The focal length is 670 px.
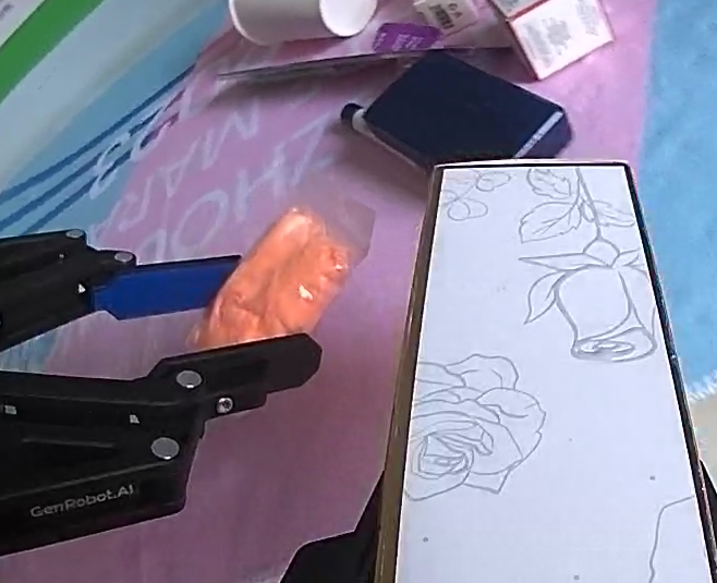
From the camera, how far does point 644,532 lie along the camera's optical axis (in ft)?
0.261

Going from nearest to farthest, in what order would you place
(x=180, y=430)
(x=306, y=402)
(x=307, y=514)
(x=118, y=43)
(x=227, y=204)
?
1. (x=180, y=430)
2. (x=307, y=514)
3. (x=306, y=402)
4. (x=227, y=204)
5. (x=118, y=43)

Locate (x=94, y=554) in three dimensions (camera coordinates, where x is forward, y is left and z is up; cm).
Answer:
(32.8, 15.3, -13.7)

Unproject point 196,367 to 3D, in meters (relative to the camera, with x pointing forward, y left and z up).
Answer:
(0.181, 0.045, -0.020)

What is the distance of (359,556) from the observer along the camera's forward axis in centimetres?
9.0

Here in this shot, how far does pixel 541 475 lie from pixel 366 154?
0.275 metres

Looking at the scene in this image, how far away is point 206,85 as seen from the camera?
0.521 m

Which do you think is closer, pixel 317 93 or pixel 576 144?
pixel 576 144

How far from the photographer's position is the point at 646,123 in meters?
0.250

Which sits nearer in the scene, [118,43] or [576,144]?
[576,144]

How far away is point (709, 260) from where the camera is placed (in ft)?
0.674

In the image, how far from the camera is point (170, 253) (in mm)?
414

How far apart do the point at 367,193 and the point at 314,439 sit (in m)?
0.124

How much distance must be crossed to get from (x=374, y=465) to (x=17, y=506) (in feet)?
0.462

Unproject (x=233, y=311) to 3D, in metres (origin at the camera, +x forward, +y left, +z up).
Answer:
(0.219, 0.041, -0.006)

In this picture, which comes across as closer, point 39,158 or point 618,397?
point 618,397

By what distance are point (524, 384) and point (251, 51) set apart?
46.8 centimetres

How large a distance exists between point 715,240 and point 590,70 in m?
0.116

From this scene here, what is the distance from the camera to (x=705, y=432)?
0.592ft

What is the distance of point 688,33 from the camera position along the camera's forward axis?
0.861 ft

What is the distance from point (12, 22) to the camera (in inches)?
26.17

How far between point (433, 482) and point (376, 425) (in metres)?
0.165

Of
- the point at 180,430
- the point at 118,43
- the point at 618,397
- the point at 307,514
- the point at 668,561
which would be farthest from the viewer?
the point at 118,43
